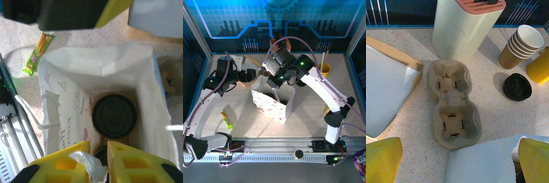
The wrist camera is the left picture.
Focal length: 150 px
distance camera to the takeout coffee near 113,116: 284 mm.
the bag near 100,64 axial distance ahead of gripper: 97 mm.
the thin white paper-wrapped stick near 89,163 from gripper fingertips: 25 mm.
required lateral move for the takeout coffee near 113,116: Right.
